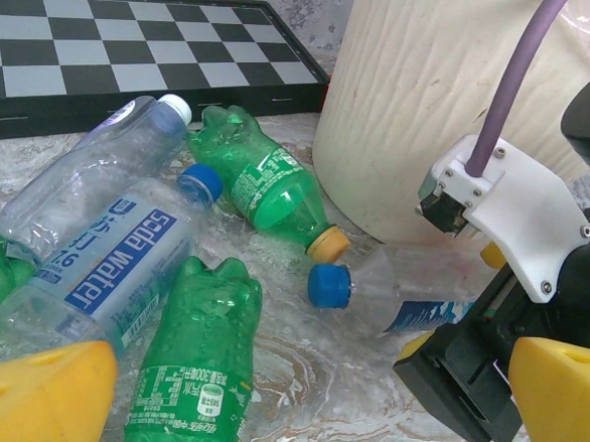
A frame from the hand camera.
In the image, the green bottle at x=191, y=399 is, relative to the yellow cap at x=330, y=246, on the left.
With respect to the checkerboard at x=50, y=42, the yellow cap at x=330, y=246 is positioned to the right in the frame.
The horizontal direction the blue-capped bottle at x=97, y=289 must move in the image to reach the yellow cap at x=330, y=246 is right.
Vertical direction in the photo, the blue-capped bottle at x=97, y=289 to the checkerboard at x=50, y=42: up.
In terms of distance from the viewer, the checkerboard at x=50, y=42 is, compared with the blue-capped bottle at x=97, y=289, farther.
For the blue-capped bottle at x=97, y=289 versus the green bottle at x=191, y=399 in the camera frame, the vertical direction is up.
Pushing the yellow cap at x=330, y=246 to the green bottle at x=191, y=399 moves it, in depth from the camera, closer
